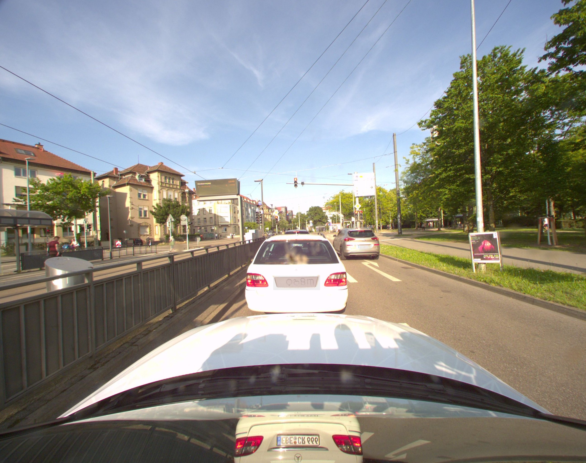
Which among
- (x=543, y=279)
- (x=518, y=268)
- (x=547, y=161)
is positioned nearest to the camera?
(x=543, y=279)

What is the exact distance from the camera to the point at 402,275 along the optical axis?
7.19 meters

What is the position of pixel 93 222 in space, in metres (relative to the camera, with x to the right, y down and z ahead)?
(-34.32, -1.23, 36.91)

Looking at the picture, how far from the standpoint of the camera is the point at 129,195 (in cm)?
4394

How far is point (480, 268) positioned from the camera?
21.5 feet

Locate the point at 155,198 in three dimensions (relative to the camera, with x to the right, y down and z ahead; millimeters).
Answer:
(-30610, -6672, 47372)

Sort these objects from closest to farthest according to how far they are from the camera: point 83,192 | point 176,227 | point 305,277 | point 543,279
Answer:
point 305,277
point 543,279
point 83,192
point 176,227

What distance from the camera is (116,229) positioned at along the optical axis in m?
45.8

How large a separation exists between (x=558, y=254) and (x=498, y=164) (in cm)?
602

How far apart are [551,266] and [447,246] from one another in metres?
6.46

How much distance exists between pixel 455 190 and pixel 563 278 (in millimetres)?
11044

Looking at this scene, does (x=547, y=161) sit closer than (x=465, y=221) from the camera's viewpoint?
Yes

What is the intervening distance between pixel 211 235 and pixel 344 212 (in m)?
46.1

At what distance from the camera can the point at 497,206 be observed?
615 inches

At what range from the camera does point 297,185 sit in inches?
753

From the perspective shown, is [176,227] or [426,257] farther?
[176,227]

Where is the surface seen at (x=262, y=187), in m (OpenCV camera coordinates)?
(-2.19, -2.65, 13.94)

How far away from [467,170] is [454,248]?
610 cm

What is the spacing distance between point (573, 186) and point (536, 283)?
41.0 ft

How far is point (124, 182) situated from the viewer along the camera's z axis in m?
43.9

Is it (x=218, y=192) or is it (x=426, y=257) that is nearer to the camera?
(x=218, y=192)

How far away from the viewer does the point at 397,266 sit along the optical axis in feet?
29.4

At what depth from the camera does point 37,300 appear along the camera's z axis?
5986 millimetres
